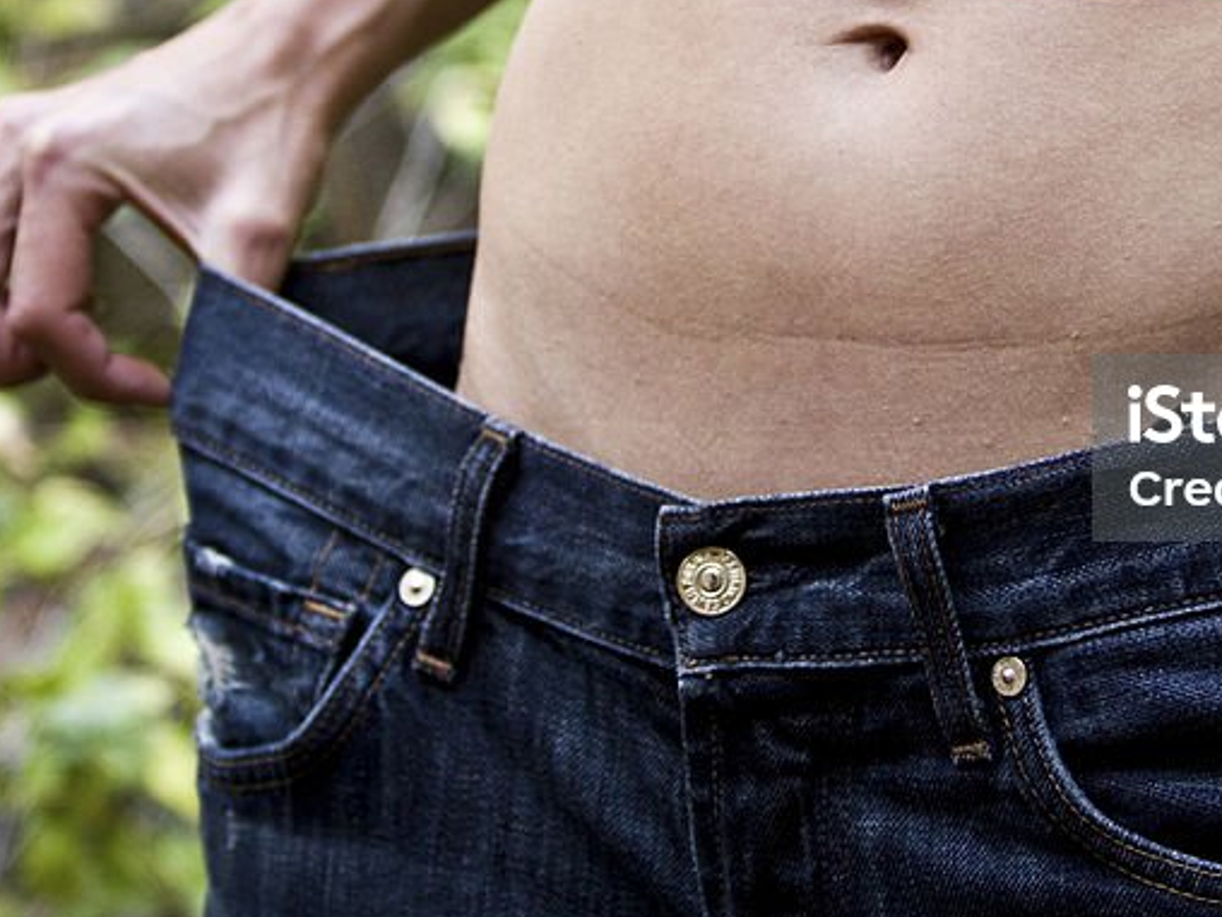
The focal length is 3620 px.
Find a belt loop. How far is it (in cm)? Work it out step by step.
Pixel: (936, 622)
Endpoints: (900, 489), (973, 761)
Apparent span = √((973 − 900)² + (761 − 489)²) = 282 px
True span ≈ 6.8 cm
Distance from the camera = focal length × true span / apparent span = 3620 × 6.8 / 282 = 87.3 cm
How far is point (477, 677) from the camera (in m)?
0.955
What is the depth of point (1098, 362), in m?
0.891
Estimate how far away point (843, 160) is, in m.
0.911
